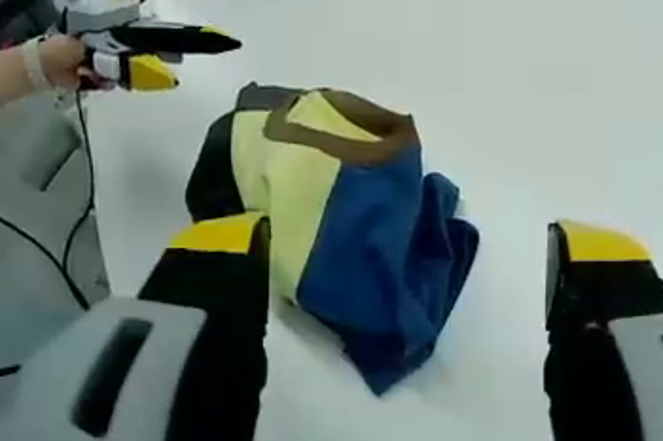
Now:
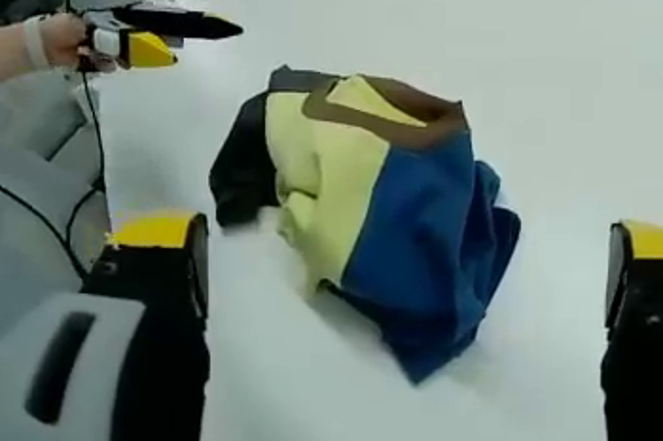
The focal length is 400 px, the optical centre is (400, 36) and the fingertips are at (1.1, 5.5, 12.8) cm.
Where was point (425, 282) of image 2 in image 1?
[375, 300]
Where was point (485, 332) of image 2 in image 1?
[445, 344]
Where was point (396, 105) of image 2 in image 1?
[352, 119]
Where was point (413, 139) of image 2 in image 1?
[365, 155]
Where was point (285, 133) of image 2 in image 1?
[247, 154]
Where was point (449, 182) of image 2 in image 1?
[399, 198]
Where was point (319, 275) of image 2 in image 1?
[281, 292]
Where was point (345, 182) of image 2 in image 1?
[295, 203]
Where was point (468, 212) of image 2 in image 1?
[414, 228]
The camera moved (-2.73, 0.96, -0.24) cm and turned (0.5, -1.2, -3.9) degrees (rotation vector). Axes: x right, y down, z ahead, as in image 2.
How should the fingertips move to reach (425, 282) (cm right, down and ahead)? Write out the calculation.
Match in image 1: (375, 300)
Lens distortion: too large to triangulate
Depth by eye ≈ 15.5 cm
Right of the camera ≈ 1.1 cm
Down from the camera ≈ 11.1 cm
From the fingertips = (right, down, depth) - fingertips = (1.1, 11.1, 15.5) - (1.1, 5.5, 12.8) = (0.0, 5.6, 2.7) cm
Would the fingertips close on that exact spot? no
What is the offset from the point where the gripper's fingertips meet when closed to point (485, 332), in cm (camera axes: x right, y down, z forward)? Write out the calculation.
Match in image 1: (445, 344)
Lens distortion: too large to triangulate
Depth by eye ≈ 15.0 cm
Right of the camera ≈ 4.1 cm
Down from the camera ≈ 14.2 cm
From the fingertips = (right, down, depth) - fingertips = (4.1, 14.2, 15.0) - (1.1, 5.5, 12.8) = (3.0, 8.7, 2.2) cm
Would the fingertips close on that exact spot? no
